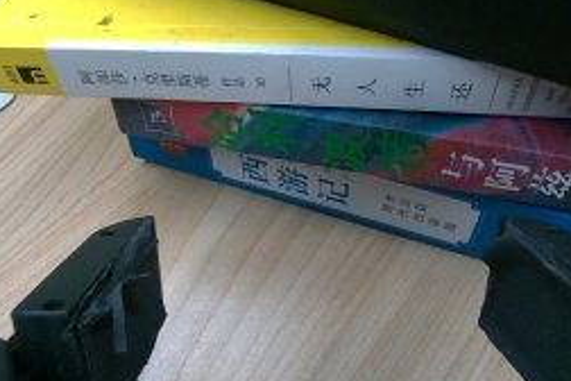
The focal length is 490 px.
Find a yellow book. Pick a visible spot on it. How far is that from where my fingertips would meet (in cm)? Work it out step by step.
Where the fingertips would meet: at (336, 269), depth ≈ 11.2 cm
Yellow book: at (177, 44), depth ≈ 11.3 cm
Forward = object depth − fingertip depth = 11.3 − 11.2 = 0.1 cm
Right of the fingertips ≈ -3.6 cm
Down from the fingertips ≈ -5.2 cm
Straight-line distance = √(forward² + right² + down²) = √(0.1² + (-3.6)² + (-5.2)²) = 6.3 cm
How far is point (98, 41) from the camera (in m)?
0.12
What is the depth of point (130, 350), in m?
0.09
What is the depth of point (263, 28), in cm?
11.4
